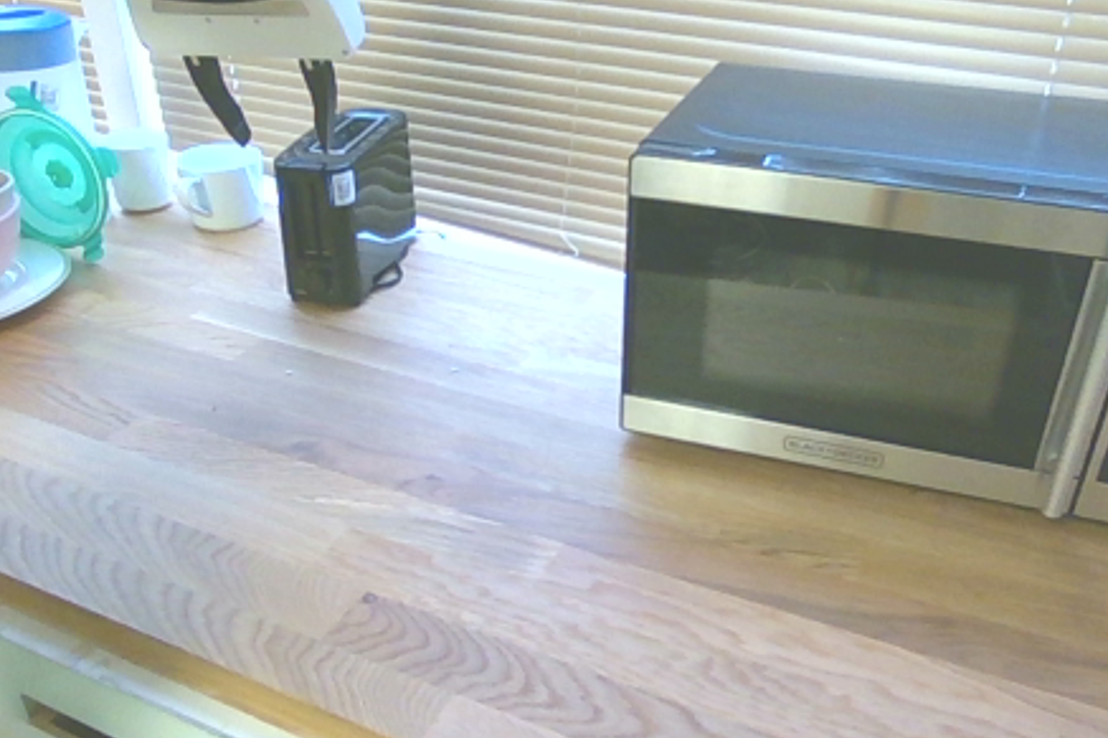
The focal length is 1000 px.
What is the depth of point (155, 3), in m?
0.82
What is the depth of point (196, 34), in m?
0.83
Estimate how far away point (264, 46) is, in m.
0.83
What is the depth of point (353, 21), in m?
0.80
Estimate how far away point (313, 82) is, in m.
0.85
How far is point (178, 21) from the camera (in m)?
0.82
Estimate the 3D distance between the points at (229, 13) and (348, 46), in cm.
10.0
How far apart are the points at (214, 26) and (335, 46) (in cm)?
10.4
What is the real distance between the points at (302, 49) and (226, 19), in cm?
6.4
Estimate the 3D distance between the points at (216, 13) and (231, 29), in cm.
1.6
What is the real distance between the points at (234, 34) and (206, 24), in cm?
2.4
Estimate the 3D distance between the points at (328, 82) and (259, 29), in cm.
6.9
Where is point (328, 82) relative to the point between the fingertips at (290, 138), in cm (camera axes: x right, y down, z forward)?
5.0, -3.4, -6.1
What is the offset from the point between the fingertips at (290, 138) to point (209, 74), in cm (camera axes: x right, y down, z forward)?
-5.6, -4.3, -5.1
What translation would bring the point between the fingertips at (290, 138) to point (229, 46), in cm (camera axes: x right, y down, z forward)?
-2.6, -5.7, -8.4
